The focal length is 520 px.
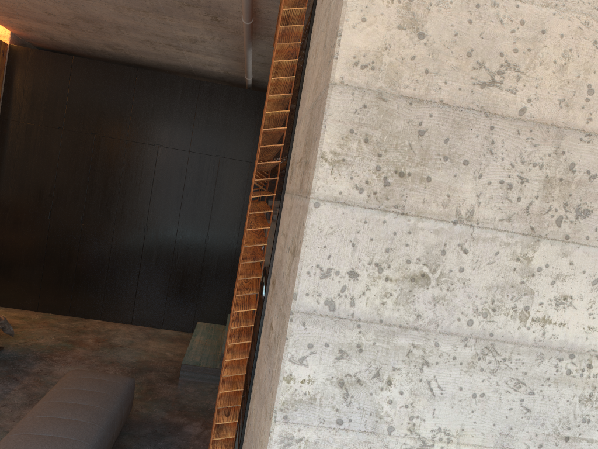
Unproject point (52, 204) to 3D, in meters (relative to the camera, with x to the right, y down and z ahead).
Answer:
(-2.88, -0.23, 6.06)

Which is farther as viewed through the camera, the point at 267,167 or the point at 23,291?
the point at 23,291

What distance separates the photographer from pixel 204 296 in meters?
6.31

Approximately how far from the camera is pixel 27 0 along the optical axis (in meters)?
4.52

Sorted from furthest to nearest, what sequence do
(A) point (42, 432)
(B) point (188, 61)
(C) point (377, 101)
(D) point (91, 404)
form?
(B) point (188, 61) → (D) point (91, 404) → (A) point (42, 432) → (C) point (377, 101)

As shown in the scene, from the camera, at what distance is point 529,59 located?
0.91 metres

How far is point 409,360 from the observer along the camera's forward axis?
935 millimetres

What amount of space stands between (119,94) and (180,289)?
7.89 ft

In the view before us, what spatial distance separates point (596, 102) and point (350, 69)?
451 mm

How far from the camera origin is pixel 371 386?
931 mm

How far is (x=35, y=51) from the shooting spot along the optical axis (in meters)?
5.92

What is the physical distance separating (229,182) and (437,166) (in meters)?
5.44

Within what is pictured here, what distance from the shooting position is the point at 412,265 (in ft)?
3.02

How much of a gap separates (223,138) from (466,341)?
5.52 meters

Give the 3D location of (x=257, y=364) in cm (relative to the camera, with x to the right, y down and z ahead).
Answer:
(-12, 42, 154)

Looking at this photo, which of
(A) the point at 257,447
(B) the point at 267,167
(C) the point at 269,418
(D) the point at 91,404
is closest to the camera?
(C) the point at 269,418

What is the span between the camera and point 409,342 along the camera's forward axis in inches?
36.7

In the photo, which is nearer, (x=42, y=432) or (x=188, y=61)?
(x=42, y=432)

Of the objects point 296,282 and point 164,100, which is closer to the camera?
point 296,282

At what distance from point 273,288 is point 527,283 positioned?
26.7 inches

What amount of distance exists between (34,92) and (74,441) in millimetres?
4500

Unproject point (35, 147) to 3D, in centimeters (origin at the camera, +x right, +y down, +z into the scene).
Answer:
(-305, -89, 599)

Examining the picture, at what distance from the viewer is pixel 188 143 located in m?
6.15
